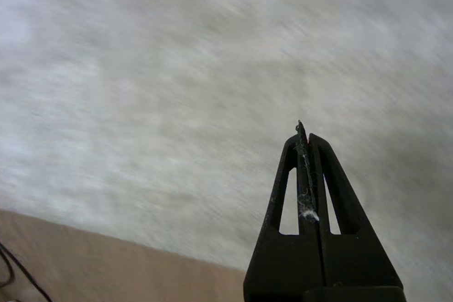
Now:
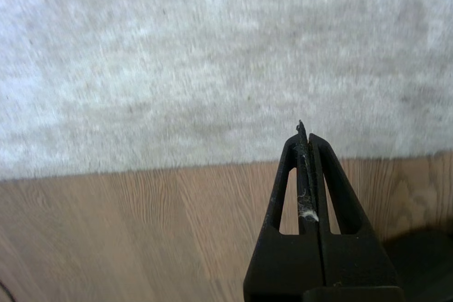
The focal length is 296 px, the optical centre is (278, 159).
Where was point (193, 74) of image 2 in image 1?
[240, 179]
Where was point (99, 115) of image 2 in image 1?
[134, 192]
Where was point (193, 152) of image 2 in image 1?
[229, 255]
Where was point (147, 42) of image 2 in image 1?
[191, 134]
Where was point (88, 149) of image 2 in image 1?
[121, 219]
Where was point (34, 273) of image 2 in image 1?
[68, 301]
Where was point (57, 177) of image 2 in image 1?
[92, 233]
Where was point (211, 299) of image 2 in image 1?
out of view
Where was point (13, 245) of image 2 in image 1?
[53, 274]
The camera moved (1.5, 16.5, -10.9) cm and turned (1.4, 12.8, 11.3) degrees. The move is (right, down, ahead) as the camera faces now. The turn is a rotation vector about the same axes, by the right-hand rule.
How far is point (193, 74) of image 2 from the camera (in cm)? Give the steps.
Same point in image 1: (240, 179)
Lens distortion: small
With the camera's turn undone = (240, 179) rotated by (-1.4, -12.8, -11.3) degrees = (176, 202)
Shift in y = 202 - 74 = 128 px
Pixels from centre = 202 - 159 = 43 px
Depth = (focal length · move down - pixels from centre · move ahead) / shift = (296 · 16.5 - 43 · (-10.9)) / 128 = (4884 - (-468.7)) / 128 = 5352.7 / 128 = 41.8 cm
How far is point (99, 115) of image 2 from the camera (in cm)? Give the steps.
Same point in image 1: (134, 192)
Lens distortion: small
With the camera's turn undone = (134, 192) rotated by (-1.4, -12.8, -11.3) degrees = (52, 244)
Shift in y = 244 - 115 = 129 px
Pixels from centre = 244 - 159 = 85 px
Depth = (focal length · move down - pixels from centre · move ahead) / shift = (296 · 16.5 - 85 · (-10.9)) / 129 = (4884 - (-926.5)) / 129 = 5810.5 / 129 = 45.0 cm
